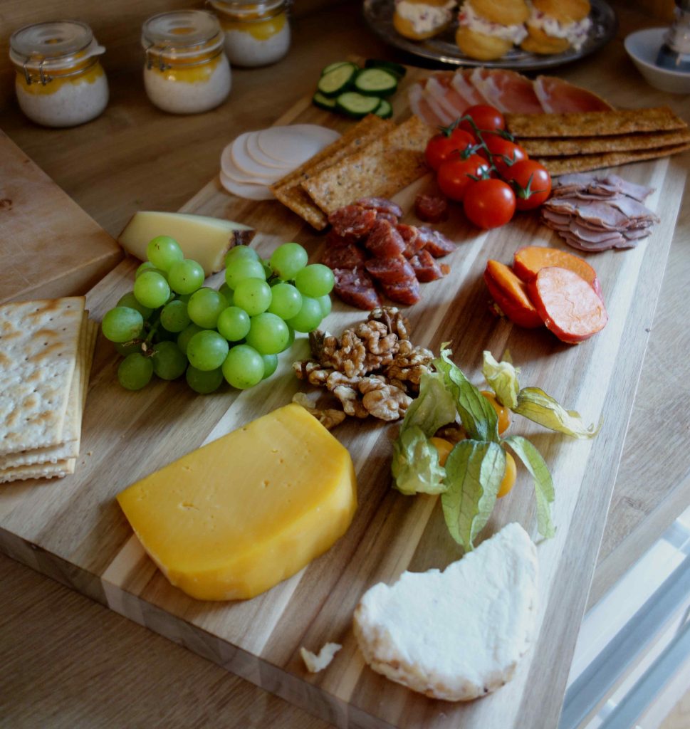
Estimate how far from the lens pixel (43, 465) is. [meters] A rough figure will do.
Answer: 0.62 m
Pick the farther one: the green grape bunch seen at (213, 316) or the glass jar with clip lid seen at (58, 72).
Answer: The glass jar with clip lid
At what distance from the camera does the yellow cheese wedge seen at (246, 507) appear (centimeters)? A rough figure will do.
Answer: 58 cm
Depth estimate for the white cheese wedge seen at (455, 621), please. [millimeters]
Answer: 546 mm
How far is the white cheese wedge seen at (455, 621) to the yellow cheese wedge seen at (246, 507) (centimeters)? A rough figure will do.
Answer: 12 cm
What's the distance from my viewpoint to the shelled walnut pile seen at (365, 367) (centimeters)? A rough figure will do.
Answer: 67 cm
